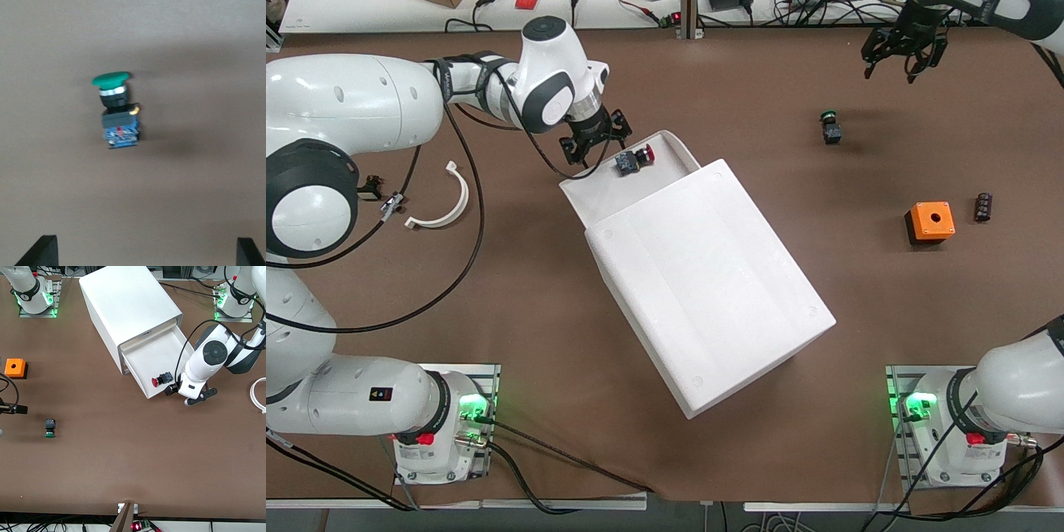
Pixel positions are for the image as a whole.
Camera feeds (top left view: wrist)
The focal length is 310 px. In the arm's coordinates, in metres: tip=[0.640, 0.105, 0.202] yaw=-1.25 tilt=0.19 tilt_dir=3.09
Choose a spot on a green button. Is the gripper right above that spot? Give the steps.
Green button: at (117, 108)
Going straight down, the gripper lands at: (171, 136)
Error right in the image ≈ -0.055 m
Error up in the image ≈ 0.037 m
Image right, in the arm's axes = (cos(yaw), sin(yaw)) = (cos(-1.25), sin(-1.25)) = (0.315, -0.949)
Image up, in the arm's axes = (-sin(yaw), cos(yaw)) = (0.949, 0.315)
Move = error right × image right + error up × image up = -0.055 × (0.315, -0.949) + 0.037 × (0.949, 0.315) = (0.018, 0.064) m
New position = tip + move = (0.640, 0.105) + (0.018, 0.064) = (0.658, 0.169) m
Length of the move = √(0.018² + 0.064²) = 0.066 m
Lined up (within 0.02 m)? 0.066 ≥ 0.02, so no
